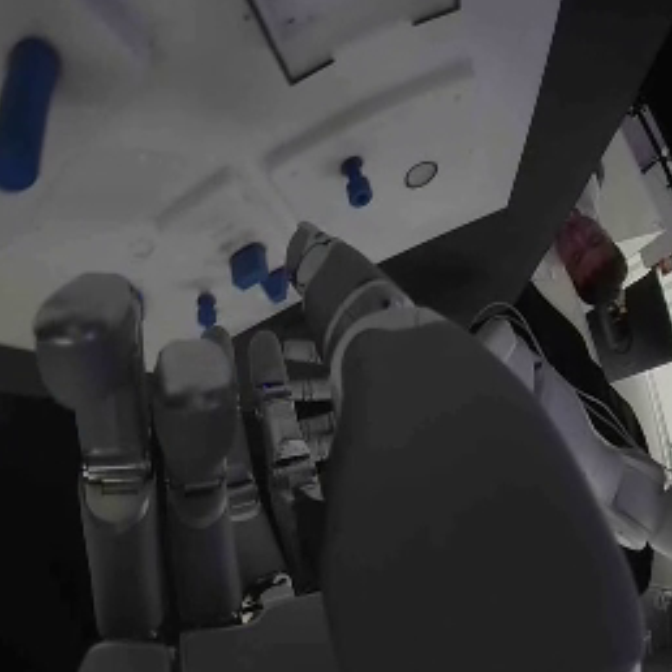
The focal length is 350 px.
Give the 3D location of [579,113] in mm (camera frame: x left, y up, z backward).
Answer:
(-170, 132, -197)

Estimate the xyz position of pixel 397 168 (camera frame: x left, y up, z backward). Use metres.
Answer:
(-0.035, 0.081, -0.200)

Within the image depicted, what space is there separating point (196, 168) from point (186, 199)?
0.063 feet

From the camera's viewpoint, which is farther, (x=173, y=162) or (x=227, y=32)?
(x=173, y=162)

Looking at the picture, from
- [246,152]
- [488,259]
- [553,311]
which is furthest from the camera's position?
[553,311]

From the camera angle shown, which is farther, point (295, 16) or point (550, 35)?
point (550, 35)

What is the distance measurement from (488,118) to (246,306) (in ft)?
0.709

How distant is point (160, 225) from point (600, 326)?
6.721ft

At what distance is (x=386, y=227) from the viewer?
0.260 meters

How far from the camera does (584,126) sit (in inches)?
8.31

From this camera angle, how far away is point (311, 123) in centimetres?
16.1

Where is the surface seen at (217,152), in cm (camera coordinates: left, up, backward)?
(5.6, 7.0, -15.4)

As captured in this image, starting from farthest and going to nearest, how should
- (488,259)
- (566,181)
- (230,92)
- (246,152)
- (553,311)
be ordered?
1. (553,311)
2. (488,259)
3. (566,181)
4. (246,152)
5. (230,92)

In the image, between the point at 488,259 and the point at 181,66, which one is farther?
the point at 488,259

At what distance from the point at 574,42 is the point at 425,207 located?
13.6 centimetres

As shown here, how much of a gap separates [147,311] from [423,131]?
0.211 metres

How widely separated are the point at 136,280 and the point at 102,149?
0.096 m

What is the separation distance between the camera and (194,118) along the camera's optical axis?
13.4 cm

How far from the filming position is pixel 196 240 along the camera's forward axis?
20.1 cm

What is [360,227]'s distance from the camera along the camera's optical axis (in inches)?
9.74

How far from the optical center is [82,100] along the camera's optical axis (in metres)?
0.101

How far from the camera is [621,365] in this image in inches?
56.78

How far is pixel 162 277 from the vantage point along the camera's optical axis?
8.56 inches
